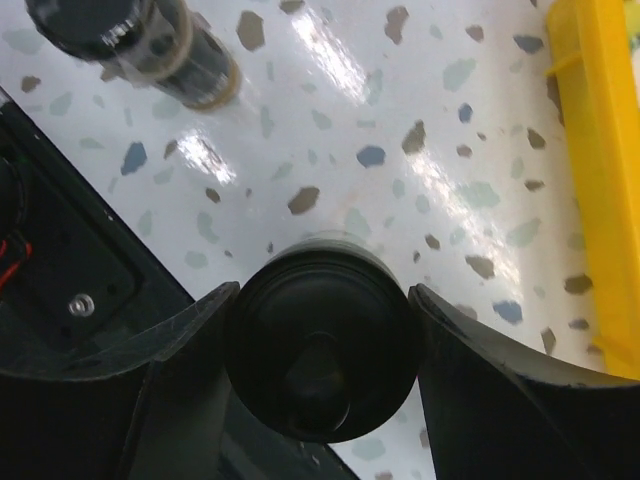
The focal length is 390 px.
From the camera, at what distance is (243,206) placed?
0.228m

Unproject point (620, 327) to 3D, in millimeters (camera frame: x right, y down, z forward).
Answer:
(148, 41, 196)

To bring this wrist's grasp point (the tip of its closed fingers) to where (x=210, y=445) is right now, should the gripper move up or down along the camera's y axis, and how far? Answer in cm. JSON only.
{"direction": "down", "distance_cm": 3.8}

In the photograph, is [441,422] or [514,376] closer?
[514,376]

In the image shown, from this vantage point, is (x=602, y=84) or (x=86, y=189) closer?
(x=602, y=84)

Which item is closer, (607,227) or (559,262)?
(607,227)

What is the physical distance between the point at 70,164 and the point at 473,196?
0.775 ft

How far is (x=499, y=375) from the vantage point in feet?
0.233

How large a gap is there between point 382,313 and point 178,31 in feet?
0.402

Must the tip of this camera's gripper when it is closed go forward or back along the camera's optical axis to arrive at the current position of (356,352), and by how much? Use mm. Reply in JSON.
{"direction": "back", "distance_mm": 36}

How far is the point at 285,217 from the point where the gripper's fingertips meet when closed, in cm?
8.9

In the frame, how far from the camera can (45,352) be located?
238mm

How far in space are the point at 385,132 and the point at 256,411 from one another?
0.530 feet

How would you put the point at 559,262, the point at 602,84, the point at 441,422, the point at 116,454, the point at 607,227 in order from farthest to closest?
the point at 559,262 > the point at 607,227 > the point at 602,84 > the point at 441,422 > the point at 116,454

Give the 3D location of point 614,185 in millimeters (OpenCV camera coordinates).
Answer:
(121, -26, 164)

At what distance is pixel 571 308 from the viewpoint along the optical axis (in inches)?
8.96

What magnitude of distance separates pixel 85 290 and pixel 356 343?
19.3cm

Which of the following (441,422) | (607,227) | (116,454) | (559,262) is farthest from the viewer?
(559,262)

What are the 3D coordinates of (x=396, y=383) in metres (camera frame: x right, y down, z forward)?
(0.020, 0.041, 0.117)

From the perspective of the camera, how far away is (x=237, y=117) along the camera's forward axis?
0.222 metres

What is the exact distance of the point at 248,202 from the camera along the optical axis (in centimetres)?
22.8

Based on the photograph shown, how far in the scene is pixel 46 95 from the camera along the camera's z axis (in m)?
0.225

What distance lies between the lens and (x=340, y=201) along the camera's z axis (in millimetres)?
226

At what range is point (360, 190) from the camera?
0.225 meters

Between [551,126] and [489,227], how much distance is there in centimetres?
6.4

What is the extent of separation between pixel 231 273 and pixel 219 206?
0.131 feet

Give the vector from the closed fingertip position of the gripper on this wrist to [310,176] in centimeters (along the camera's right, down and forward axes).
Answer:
(-0.9, -5.8, 7.5)
